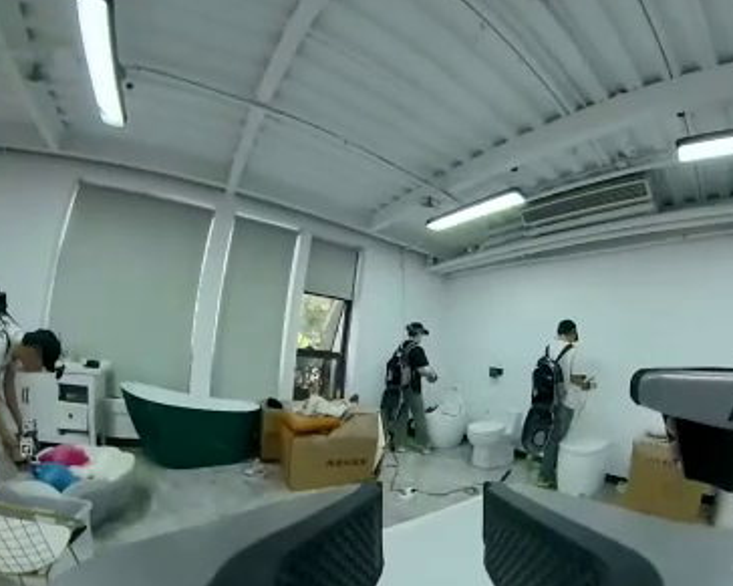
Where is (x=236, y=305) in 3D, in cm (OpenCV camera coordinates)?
(-140.8, 10.5, 329.0)

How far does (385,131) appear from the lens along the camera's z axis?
231.6cm

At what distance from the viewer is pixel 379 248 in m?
4.159

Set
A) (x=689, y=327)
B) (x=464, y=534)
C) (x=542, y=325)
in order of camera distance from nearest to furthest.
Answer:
(x=464, y=534) < (x=689, y=327) < (x=542, y=325)

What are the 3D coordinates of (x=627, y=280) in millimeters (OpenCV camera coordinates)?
(2596, -223, 2402)

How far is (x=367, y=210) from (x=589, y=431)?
350.1cm

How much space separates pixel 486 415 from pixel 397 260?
2389mm

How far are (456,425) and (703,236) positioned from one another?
11.297 feet

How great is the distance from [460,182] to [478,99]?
752 millimetres

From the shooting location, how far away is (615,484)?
1889 mm

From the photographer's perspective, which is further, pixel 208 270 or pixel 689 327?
pixel 208 270

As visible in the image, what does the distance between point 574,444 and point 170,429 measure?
338.4cm

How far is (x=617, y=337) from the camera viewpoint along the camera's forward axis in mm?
2362

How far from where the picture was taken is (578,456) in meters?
1.845

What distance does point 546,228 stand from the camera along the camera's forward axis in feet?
9.253

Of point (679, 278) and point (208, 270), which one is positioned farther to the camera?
point (208, 270)

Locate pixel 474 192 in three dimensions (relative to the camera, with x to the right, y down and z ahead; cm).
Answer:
(104.1, -104.0, 290.5)

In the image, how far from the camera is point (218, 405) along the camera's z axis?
254.3 cm

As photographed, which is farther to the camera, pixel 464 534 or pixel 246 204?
pixel 246 204

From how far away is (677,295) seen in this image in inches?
76.56

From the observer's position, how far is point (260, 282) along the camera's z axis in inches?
136.05

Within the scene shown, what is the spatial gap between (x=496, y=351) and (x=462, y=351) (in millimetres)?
578

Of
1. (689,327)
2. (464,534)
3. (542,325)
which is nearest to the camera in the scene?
(464,534)
